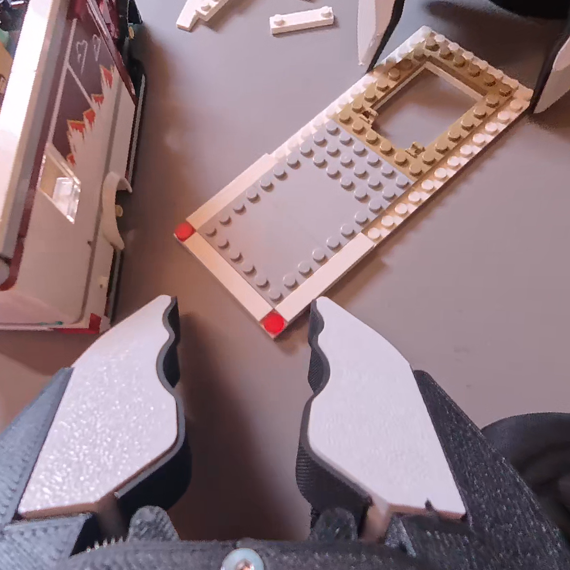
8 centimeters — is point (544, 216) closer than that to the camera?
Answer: no
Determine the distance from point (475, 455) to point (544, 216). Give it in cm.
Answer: 13.1 centimeters
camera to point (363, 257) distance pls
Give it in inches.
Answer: 6.1 inches
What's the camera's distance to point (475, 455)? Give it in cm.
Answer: 7.2 centimeters
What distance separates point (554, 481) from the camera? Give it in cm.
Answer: 11.1 centimeters
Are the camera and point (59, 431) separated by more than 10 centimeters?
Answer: no
